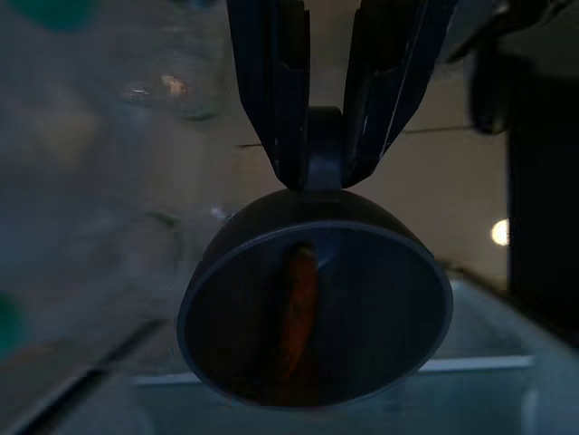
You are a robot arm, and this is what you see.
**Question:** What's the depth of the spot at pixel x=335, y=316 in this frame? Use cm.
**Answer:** About 18.0 cm from the camera.

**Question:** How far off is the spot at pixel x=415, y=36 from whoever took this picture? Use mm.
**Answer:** 65 mm, roughly.

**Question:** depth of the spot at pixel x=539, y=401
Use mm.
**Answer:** 413 mm.

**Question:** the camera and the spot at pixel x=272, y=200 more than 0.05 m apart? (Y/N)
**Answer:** Y

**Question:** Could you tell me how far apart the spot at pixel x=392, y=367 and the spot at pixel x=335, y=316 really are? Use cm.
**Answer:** Roughly 4.4 cm in a straight line.

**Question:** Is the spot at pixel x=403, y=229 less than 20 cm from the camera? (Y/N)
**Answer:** Y

